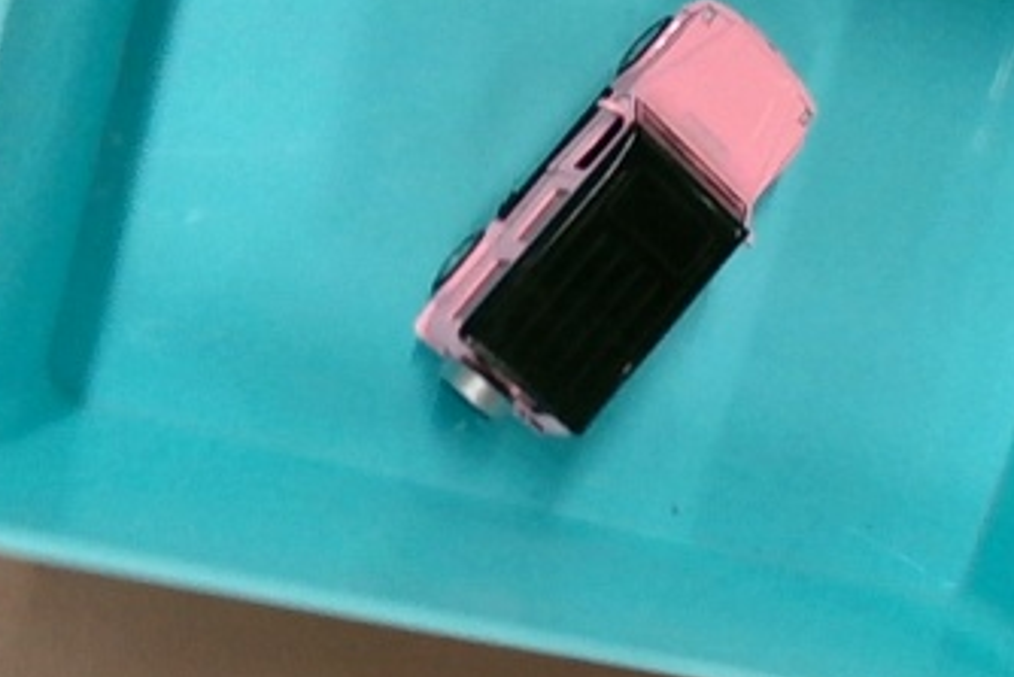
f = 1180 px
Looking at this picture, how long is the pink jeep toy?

12.8cm

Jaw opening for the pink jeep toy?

5.4cm

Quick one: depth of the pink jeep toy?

30.9cm

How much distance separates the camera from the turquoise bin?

24.1cm

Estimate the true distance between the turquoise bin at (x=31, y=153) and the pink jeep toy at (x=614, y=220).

13.7cm

